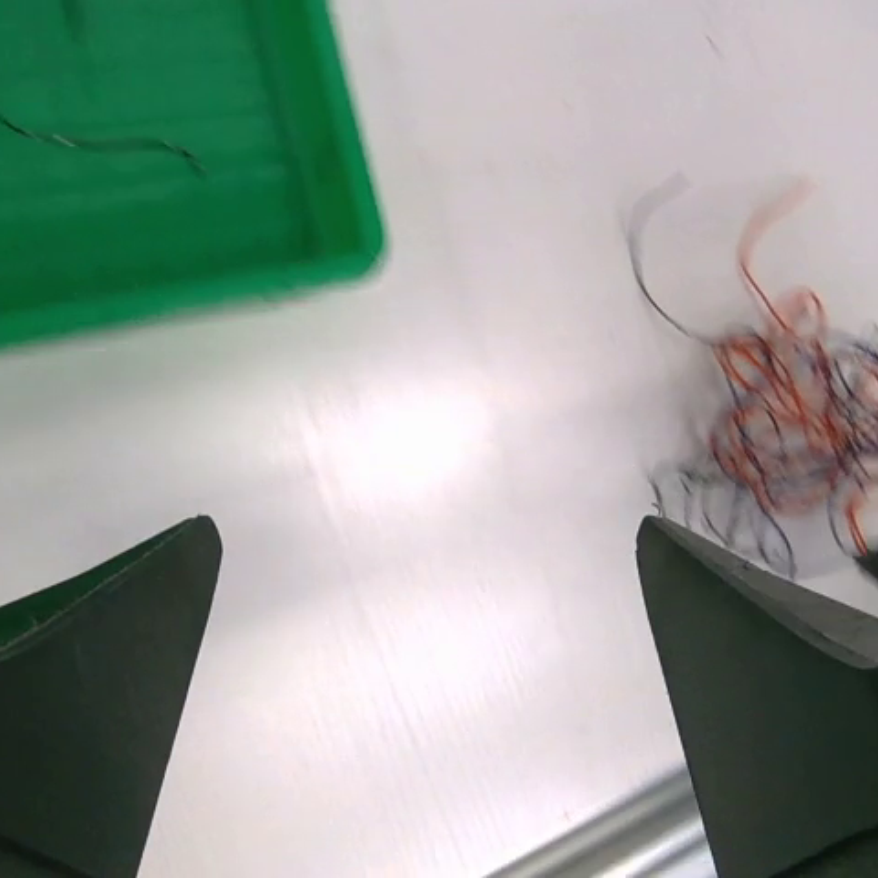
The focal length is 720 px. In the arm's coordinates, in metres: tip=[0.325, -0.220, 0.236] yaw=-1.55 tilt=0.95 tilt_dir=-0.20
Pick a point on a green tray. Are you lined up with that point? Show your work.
Green tray: pixel (302, 275)
Spot straight below the gripper: (276, 501)
Offset right in the picture ≈ 0.003 m
Offset up in the picture ≈ 0.100 m
Picture right, in the arm's axes = (cos(yaw), sin(yaw)) = (cos(-1.55), sin(-1.55)) = (0.021, -1.000)
Picture up, in the arm's axes = (-sin(yaw), cos(yaw)) = (1.000, 0.021)
Move = offset right * picture right + offset up * picture up = 0.003 * (0.021, -1.000) + 0.100 * (1.000, 0.021) = (0.100, -0.001) m
New position = tip + move = (0.325, -0.220) + (0.100, -0.001) = (0.425, -0.221) m
Length of the move = sqrt(0.100^2 + (-0.001)^2) = 0.100 m
Lined up (within 0.02 m)? 0.100 >= 0.02, so no
